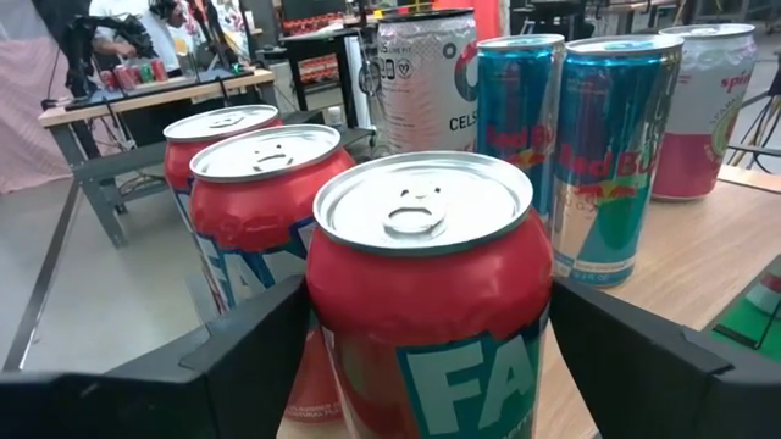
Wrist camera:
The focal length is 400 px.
distance, fingertips to the red can @ (x=426, y=305)	1.2 inches
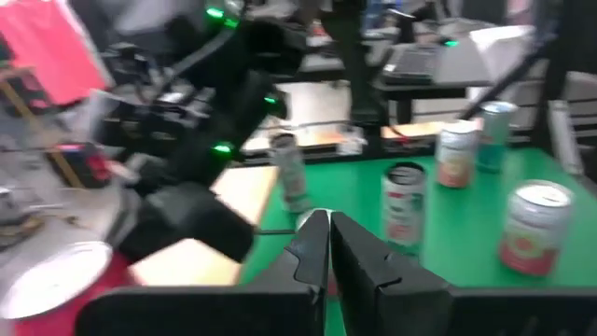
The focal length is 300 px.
distance, fingertips to the red can @ (x=56, y=289)	6.9 inches
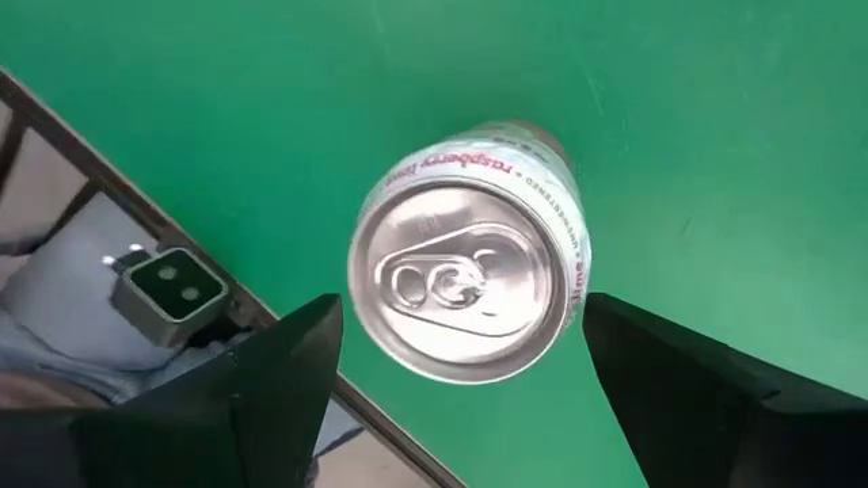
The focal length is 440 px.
distance, fingertips to the silver-and-red beverage can @ (x=468, y=265)	0.5 inches
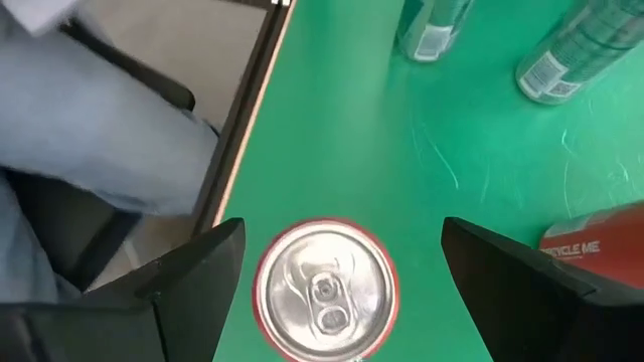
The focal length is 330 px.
distance, fingertips to the upright red-rimmed can @ (x=324, y=290)	1.2 inches
